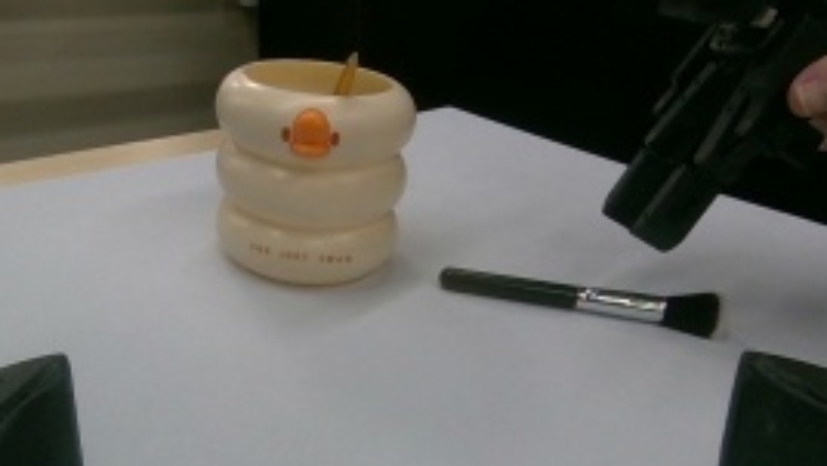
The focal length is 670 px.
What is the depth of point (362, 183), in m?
0.33
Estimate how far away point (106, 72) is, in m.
1.62
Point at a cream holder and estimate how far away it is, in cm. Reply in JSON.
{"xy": [310, 155], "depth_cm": 31.1}
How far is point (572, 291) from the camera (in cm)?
36.0
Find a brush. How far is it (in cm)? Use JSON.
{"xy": [686, 313], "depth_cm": 34.9}
